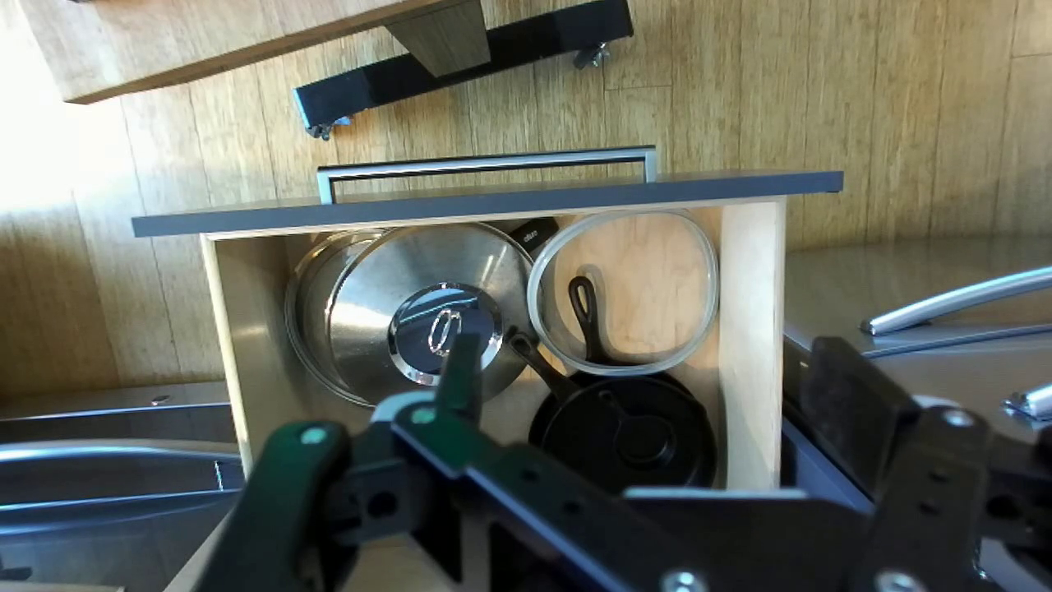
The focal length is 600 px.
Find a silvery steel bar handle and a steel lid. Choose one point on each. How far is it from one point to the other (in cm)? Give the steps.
Silvery steel bar handle: at (1013, 284), depth ≈ 73.0 cm
Steel lid: at (432, 286), depth ≈ 75.6 cm
Gap across the image ≈ 70.7 cm
Depth gap = 75.6 - 73.0 = 2.6 cm
Distance = √(gap across the image² + depth gap²) = √(70.7² + 2.6²) = 70.7 cm
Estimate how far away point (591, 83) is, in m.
1.198
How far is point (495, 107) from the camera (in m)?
1.208
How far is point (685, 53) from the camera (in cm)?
118.0
